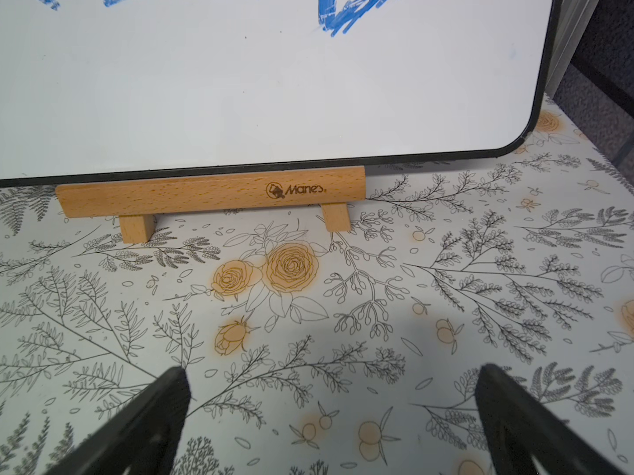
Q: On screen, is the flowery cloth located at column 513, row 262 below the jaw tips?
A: No
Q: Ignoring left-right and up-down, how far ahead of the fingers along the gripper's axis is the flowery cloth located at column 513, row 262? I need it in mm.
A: About 104 mm
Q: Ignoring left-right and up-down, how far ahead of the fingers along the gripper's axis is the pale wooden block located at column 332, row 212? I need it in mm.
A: About 131 mm
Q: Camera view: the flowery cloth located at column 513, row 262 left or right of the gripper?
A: Right
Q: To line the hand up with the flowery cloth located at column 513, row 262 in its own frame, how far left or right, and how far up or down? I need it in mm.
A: Right by 124 mm, down by 29 mm
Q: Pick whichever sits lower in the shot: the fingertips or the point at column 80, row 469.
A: The point at column 80, row 469
